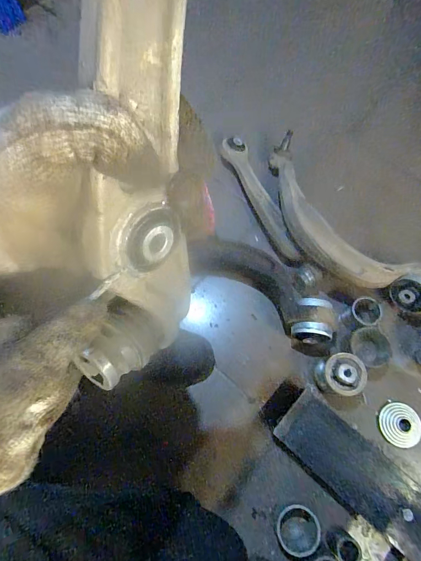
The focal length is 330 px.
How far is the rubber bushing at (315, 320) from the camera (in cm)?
62.3
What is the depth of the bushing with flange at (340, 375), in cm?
59.6
